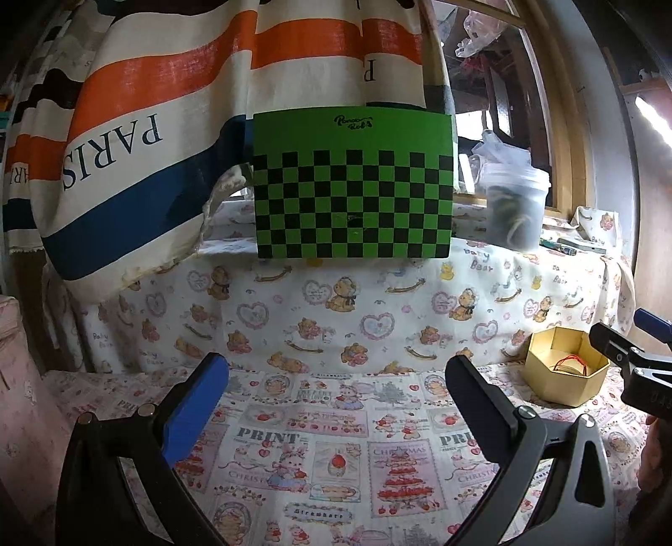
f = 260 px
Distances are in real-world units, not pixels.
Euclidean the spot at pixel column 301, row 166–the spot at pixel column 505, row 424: 21.1 centimetres
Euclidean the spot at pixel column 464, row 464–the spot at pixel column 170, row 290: 34.3 centimetres
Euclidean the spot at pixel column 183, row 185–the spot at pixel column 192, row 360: 21.6 centimetres
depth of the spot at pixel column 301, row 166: 19.6 centimetres
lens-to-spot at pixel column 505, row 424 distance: 5.6 centimetres
